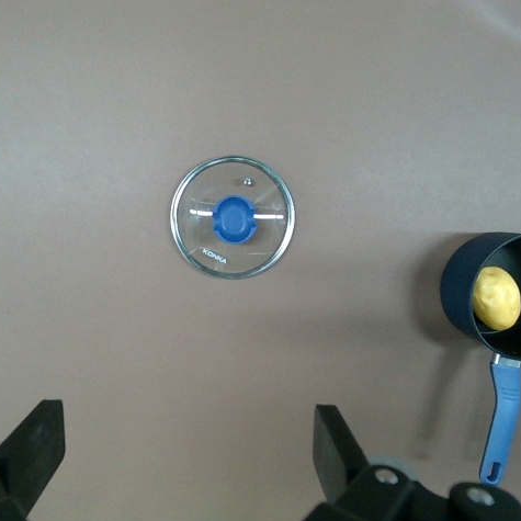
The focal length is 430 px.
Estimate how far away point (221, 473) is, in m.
0.65
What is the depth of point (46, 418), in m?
0.14
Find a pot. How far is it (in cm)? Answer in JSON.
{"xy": [463, 287], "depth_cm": 55.4}
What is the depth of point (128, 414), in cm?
63.6
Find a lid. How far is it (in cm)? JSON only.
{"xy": [233, 217], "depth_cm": 54.5}
